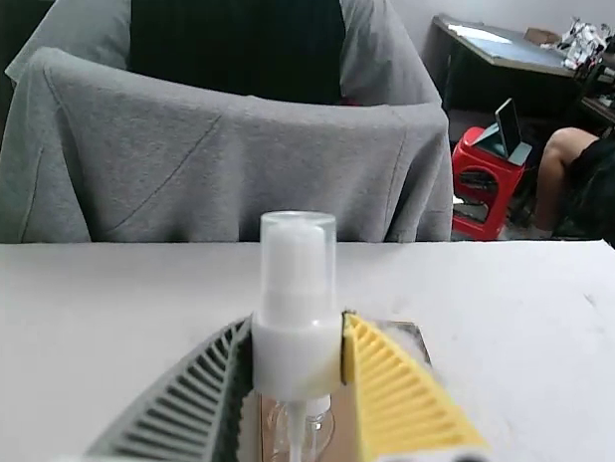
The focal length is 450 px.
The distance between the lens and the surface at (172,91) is 1.4 ft.
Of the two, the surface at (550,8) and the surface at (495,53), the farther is the surface at (550,8).
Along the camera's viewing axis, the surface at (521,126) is 5.9 ft out.
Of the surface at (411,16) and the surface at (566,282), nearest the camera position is the surface at (566,282).
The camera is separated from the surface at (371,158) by 1.8 ft.
